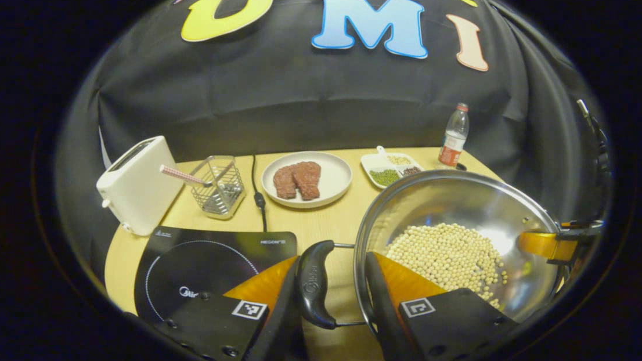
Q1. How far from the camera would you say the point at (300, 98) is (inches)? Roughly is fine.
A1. around 19 in

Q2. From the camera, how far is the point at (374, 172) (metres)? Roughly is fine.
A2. around 0.46 m

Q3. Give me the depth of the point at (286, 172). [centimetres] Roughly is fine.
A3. around 47 cm

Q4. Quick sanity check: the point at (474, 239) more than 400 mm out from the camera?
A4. no

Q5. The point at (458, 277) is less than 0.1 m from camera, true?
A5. no

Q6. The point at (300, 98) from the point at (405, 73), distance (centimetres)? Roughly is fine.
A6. around 34 cm

